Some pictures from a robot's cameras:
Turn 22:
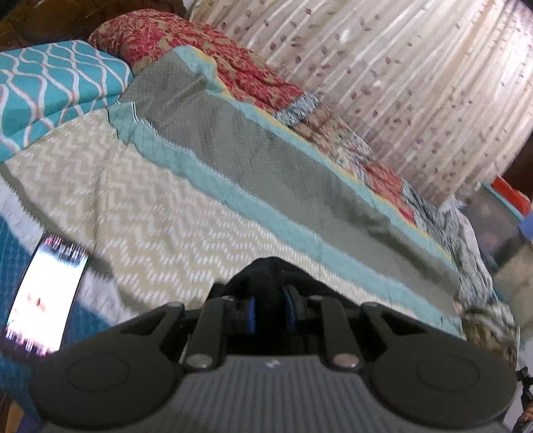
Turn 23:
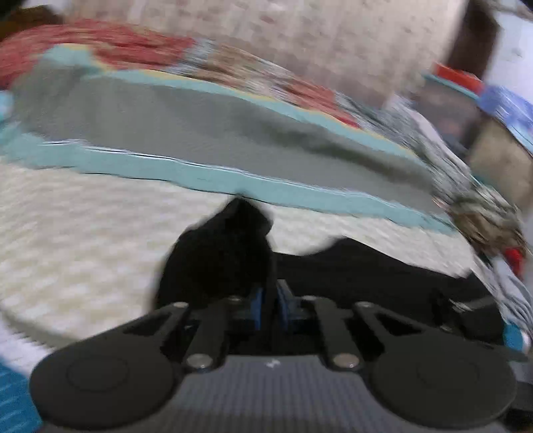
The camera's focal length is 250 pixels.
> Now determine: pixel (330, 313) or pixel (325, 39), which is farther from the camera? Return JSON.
{"value": "pixel (325, 39)"}
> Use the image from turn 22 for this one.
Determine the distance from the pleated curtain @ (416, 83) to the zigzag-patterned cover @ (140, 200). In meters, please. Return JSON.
{"value_m": 1.441}
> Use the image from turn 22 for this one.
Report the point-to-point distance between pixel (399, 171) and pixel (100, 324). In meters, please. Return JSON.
{"value_m": 1.600}
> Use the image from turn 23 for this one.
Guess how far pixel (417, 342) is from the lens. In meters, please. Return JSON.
{"value_m": 0.061}
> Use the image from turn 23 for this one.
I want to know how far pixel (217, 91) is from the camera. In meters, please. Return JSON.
{"value_m": 0.551}
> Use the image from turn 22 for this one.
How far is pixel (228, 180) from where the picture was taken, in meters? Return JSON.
{"value_m": 0.541}
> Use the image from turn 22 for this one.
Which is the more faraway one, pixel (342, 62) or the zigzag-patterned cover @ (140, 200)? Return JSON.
{"value": "pixel (342, 62)"}
